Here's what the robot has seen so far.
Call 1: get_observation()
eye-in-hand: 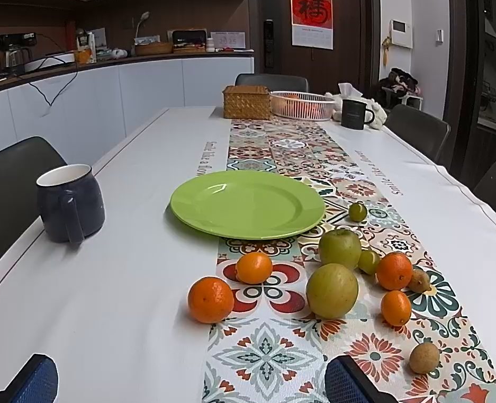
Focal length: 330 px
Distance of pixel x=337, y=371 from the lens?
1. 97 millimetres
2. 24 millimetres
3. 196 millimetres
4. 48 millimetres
1. 97 millimetres
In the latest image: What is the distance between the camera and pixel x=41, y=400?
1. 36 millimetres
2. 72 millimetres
2. 72 millimetres
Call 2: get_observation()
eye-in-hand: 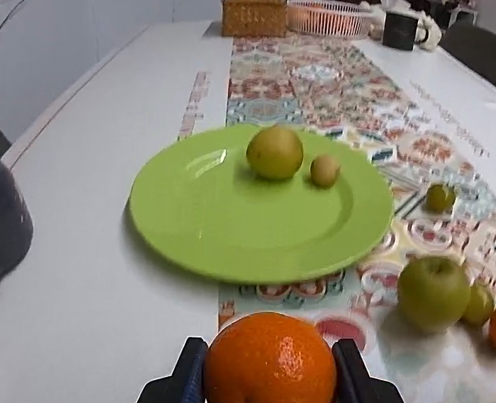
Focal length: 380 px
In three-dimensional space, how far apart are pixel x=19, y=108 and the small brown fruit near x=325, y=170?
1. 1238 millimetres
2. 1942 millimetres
1. 1238 millimetres
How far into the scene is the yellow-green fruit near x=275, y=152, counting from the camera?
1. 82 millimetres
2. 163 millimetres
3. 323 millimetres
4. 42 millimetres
3. 323 millimetres
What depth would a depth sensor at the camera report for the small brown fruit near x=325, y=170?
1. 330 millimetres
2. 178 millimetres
1. 330 millimetres
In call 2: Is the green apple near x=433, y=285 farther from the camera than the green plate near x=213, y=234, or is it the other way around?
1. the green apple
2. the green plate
2. the green plate
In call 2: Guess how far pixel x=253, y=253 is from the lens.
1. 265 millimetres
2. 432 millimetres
1. 265 millimetres
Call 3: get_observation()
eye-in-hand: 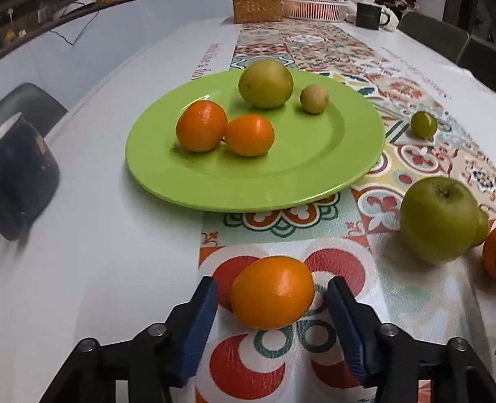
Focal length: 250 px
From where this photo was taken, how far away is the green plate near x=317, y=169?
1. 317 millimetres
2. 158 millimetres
2. 158 millimetres
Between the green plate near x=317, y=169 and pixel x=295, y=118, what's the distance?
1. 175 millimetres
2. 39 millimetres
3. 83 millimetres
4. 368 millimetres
3. 83 millimetres
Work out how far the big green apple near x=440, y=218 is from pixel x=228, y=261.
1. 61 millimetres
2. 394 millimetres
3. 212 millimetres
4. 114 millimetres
4. 114 millimetres
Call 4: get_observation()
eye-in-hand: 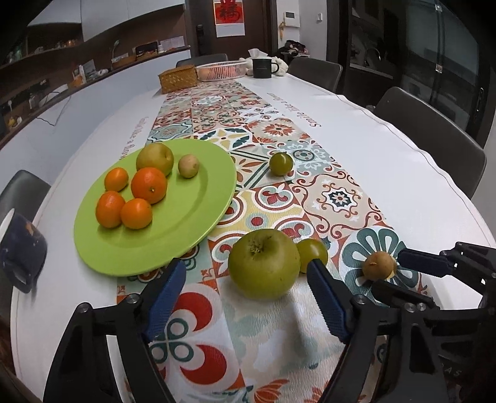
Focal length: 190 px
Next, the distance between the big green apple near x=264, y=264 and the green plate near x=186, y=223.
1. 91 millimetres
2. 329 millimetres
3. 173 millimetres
1. 91 millimetres
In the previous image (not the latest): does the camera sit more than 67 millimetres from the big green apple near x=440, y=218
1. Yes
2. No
1. Yes
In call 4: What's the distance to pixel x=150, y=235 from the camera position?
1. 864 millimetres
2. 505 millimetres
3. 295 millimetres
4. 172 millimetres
4. 172 millimetres
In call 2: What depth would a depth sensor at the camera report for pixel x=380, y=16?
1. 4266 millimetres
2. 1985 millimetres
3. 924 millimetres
3. 924 millimetres
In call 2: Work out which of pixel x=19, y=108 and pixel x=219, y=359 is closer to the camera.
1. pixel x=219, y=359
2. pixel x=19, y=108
1. pixel x=219, y=359
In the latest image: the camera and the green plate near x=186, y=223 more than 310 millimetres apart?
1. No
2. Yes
1. No
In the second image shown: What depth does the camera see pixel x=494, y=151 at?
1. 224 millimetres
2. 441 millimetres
2. 441 millimetres
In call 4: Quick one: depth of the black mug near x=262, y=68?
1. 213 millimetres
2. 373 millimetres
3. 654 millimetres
3. 654 millimetres
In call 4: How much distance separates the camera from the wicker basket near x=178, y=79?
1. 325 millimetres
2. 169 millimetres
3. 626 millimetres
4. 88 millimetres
3. 626 millimetres
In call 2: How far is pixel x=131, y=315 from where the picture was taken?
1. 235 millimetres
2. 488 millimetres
1. 235 millimetres
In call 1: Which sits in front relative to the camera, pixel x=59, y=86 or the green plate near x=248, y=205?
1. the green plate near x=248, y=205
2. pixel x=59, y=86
1. the green plate near x=248, y=205
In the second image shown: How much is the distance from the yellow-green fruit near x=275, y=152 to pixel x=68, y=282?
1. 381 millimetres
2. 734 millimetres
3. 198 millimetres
3. 198 millimetres
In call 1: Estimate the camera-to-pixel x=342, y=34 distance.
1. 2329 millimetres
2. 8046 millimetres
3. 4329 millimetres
1. 2329 millimetres
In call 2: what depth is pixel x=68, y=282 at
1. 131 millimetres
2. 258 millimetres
2. 258 millimetres
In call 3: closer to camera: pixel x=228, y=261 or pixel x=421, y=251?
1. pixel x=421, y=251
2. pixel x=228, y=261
1. pixel x=421, y=251
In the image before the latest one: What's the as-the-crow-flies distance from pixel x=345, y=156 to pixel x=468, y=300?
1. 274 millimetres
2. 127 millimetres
2. 127 millimetres
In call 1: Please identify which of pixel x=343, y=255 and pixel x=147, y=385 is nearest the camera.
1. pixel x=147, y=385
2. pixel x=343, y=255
1. pixel x=147, y=385
